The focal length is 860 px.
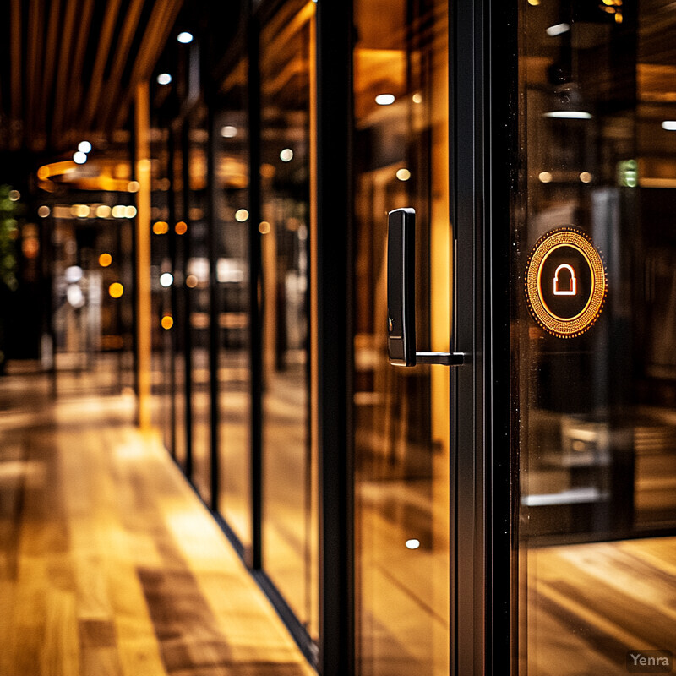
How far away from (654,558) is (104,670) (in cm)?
229

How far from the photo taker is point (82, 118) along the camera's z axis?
33.6 feet

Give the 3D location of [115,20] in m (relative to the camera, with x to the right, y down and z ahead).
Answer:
(-1.62, -2.30, 6.23)

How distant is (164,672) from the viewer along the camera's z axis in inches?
115

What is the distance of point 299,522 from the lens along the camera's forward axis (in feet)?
11.1

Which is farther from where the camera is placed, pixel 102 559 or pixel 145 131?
pixel 145 131

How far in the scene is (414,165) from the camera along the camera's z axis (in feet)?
7.01

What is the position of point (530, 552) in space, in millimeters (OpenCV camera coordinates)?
(355, 395, 1583)

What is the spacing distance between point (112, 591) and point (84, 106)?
705 centimetres

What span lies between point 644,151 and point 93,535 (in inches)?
166

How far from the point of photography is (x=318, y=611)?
2.92 meters

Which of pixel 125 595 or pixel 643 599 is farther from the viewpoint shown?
pixel 125 595

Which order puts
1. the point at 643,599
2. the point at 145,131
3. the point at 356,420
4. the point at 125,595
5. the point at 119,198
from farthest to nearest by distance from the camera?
the point at 119,198
the point at 145,131
the point at 125,595
the point at 356,420
the point at 643,599

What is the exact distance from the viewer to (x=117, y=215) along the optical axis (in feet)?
38.8

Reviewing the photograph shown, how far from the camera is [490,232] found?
1665mm

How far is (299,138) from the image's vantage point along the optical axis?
3322mm

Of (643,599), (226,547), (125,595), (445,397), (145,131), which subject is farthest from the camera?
(145,131)

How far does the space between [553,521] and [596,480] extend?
0.55 ft

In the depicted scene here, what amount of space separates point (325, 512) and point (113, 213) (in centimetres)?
977

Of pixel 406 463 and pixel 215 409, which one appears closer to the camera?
pixel 406 463

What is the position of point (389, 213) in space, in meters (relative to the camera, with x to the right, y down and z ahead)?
(0.11, -0.25, 1.74)

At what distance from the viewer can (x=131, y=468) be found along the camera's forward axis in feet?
22.2

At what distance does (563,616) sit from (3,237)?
1247 cm
